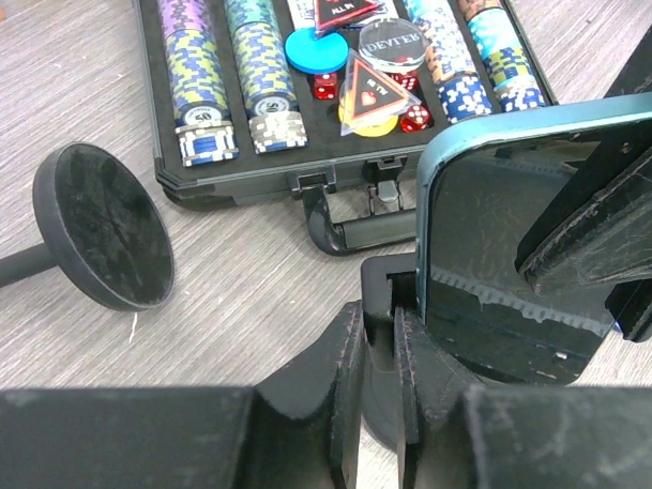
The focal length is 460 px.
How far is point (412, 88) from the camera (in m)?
0.392
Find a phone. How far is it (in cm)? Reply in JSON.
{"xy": [515, 166], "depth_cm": 10.7}
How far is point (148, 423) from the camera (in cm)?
3.3
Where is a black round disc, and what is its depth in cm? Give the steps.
Location: (102, 229)
Endpoints: (55, 150), (150, 307)
Span in the image = sqrt((150 - 55)**2 + (307 - 150)**2) = 184 px
True span ~ 10.6 cm
Distance = focal length * true span / span in the image = 460 * 10.6 / 184 = 26.5 cm
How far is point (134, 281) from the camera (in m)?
0.292
